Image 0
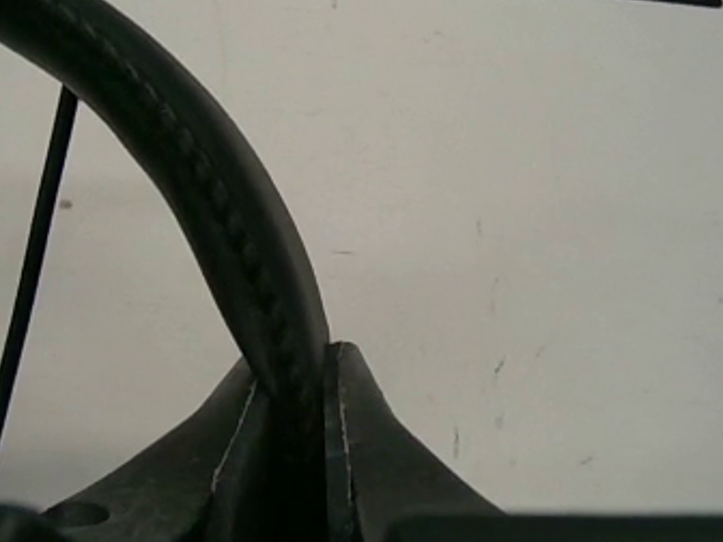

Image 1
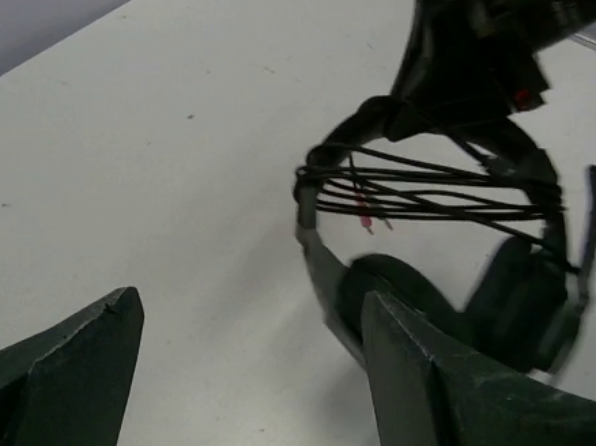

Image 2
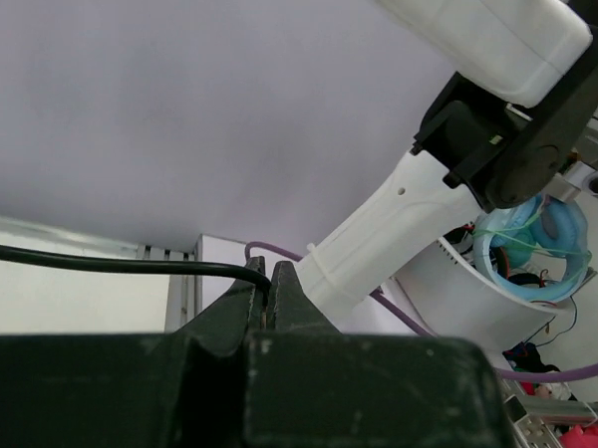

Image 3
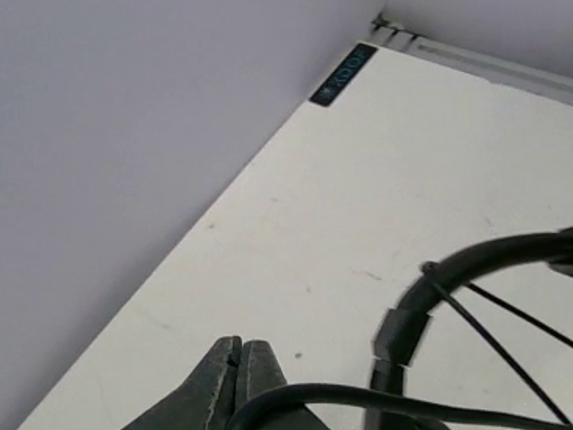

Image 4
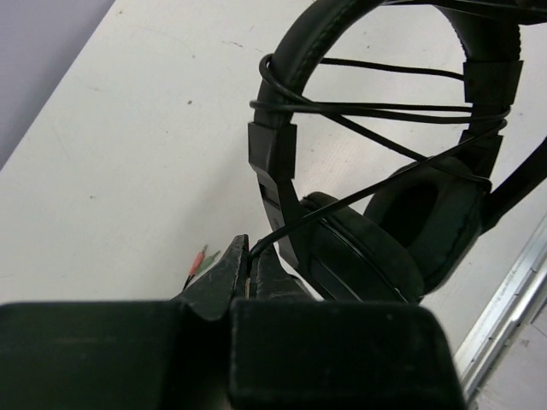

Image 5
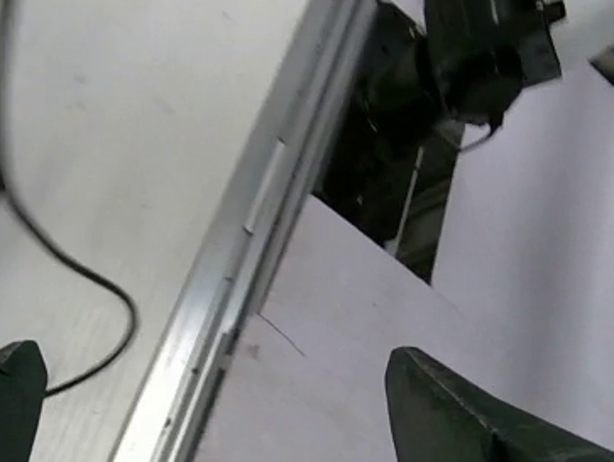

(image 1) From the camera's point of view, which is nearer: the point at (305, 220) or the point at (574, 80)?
point at (305, 220)

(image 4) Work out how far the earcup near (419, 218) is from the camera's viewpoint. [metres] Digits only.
0.209

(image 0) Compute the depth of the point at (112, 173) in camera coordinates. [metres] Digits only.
0.441

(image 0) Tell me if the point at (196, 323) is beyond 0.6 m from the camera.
nope

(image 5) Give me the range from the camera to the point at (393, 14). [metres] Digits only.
0.555

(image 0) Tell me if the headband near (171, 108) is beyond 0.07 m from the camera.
yep

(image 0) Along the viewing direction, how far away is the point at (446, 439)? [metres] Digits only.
0.402

